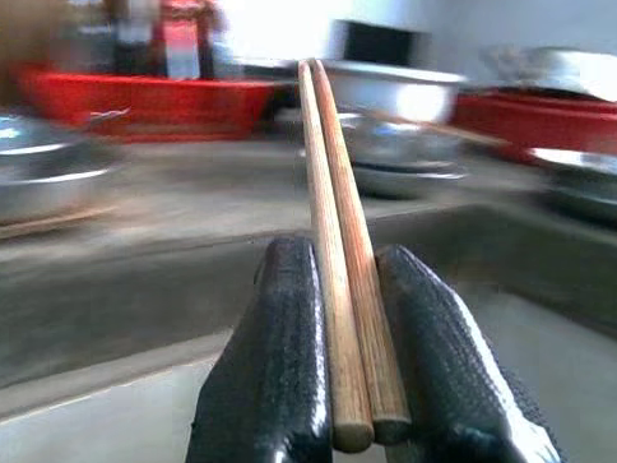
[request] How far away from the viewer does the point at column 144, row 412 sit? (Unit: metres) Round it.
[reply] 0.35 metres
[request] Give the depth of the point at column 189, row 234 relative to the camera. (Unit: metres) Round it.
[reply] 0.34 metres
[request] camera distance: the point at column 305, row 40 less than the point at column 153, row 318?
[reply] Nope
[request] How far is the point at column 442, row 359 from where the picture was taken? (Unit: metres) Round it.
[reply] 0.06 metres
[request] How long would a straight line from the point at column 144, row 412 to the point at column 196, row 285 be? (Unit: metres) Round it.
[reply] 0.09 metres
